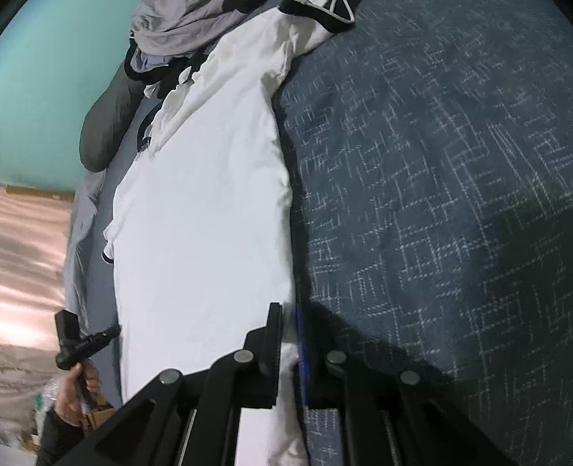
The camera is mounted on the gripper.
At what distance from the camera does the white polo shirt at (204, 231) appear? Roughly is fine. 20 cm
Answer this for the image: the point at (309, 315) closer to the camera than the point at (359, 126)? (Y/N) Y
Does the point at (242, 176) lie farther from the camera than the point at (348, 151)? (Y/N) Y
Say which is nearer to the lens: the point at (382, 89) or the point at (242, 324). The point at (382, 89)
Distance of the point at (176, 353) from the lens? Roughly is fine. 20 cm
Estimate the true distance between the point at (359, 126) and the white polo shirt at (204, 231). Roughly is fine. 15 cm
